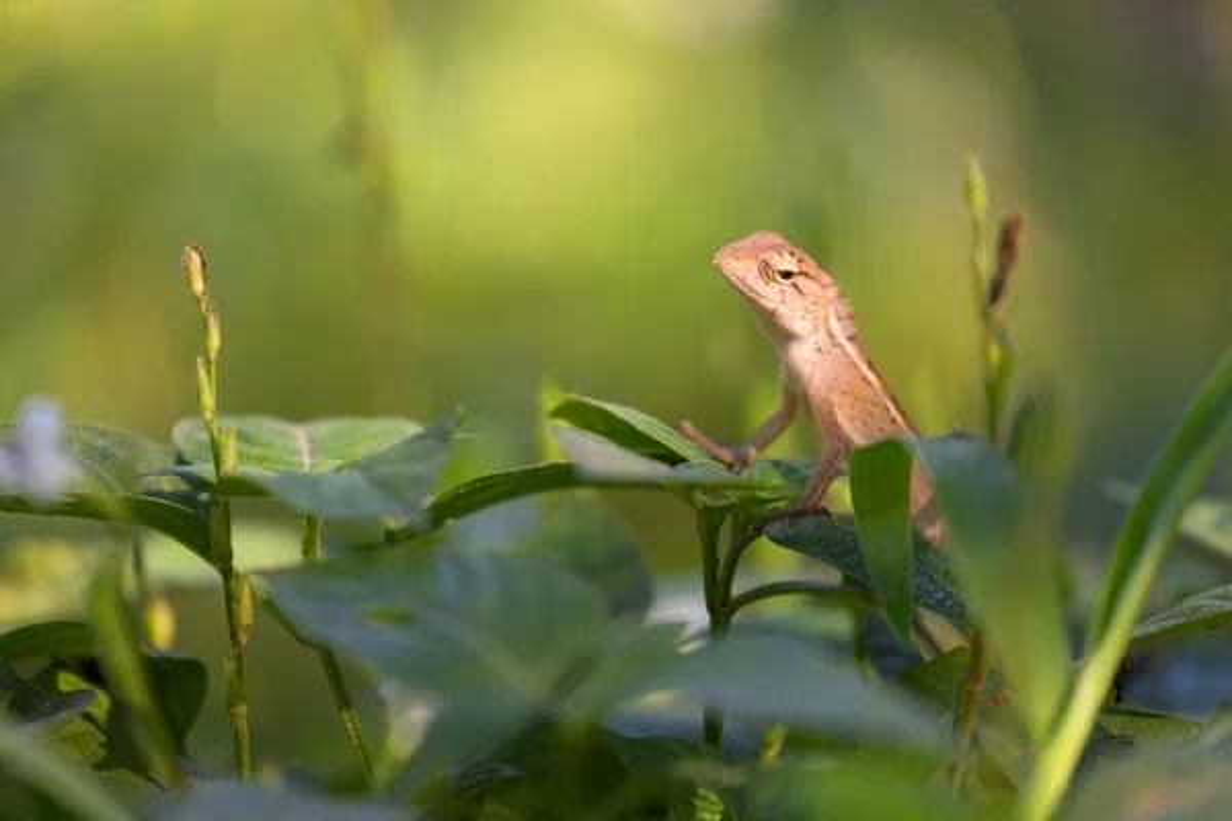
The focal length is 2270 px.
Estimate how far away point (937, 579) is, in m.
0.368
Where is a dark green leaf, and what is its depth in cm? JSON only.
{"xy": [1005, 569], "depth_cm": 30.6}
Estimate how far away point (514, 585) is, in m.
0.300
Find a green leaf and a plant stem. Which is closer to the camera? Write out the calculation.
Green leaf: pixel (746, 686), depth ≈ 28.0 cm
Plant stem: pixel (235, 608), depth ≈ 34.7 cm
Comparison: 28.0 < 34.7
Closer: green leaf
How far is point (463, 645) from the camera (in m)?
0.294
